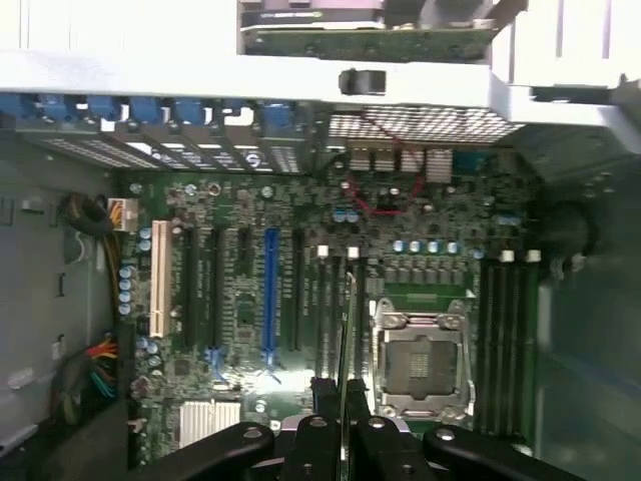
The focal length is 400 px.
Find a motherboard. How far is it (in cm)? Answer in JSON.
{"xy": [252, 273], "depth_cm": 30.3}
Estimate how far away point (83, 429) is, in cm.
22.8
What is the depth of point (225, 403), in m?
0.302
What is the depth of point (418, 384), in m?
0.302
